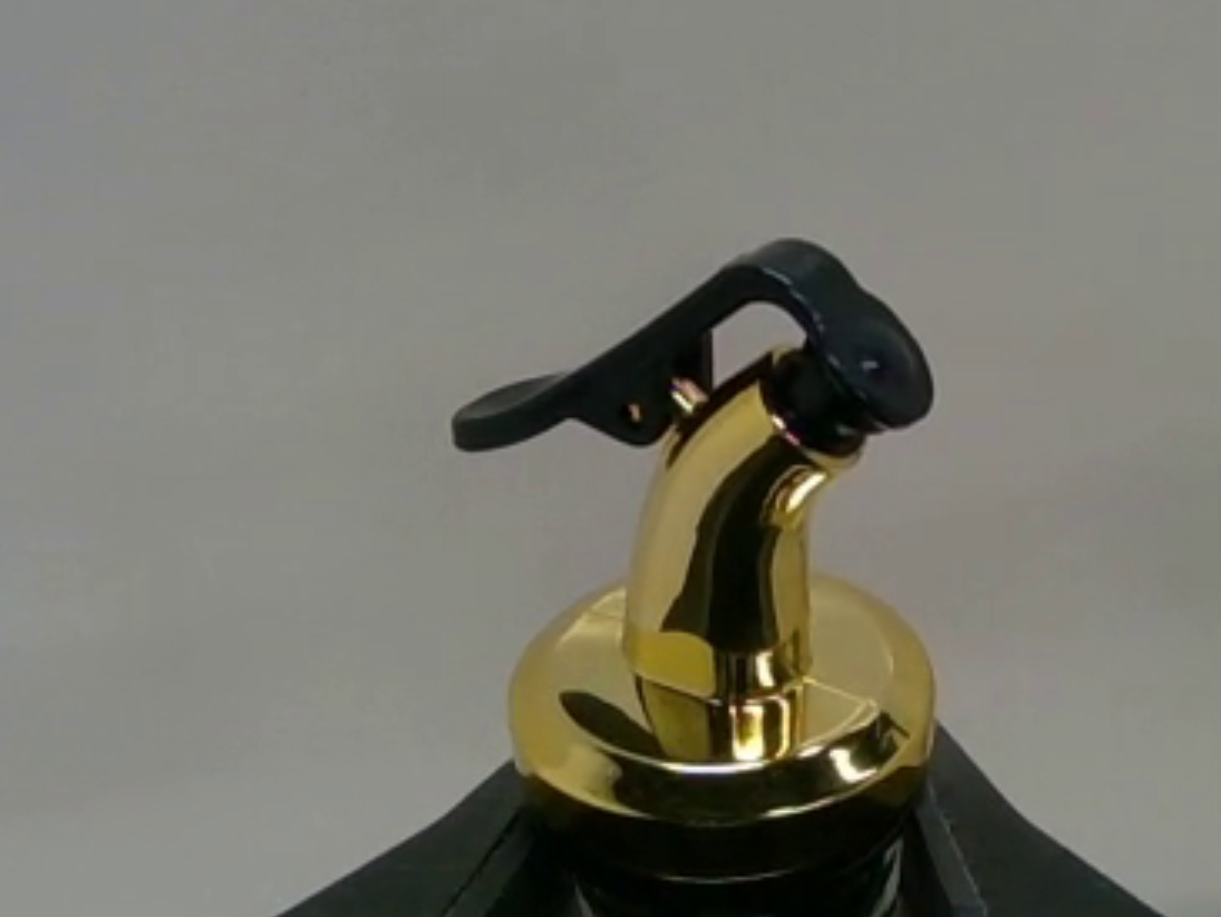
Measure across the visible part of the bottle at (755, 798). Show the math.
Actual span ~ 3.2 cm
Edges: (530, 801), (915, 797)
Span in the image = sqrt((915 - 530)**2 + (801 - 797)**2) = 385 px
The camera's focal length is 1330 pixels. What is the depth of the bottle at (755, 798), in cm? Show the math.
Distance = focal length * actual span / span in the image = 1330 * 3.2 / 385 = 11.1 cm
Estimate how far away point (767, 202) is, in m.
0.373
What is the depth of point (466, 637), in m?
0.448
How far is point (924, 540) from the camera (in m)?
0.452
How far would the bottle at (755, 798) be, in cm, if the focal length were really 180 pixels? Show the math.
Distance = focal length * actual span / span in the image = 180 * 3.2 / 385 = 1.5 cm
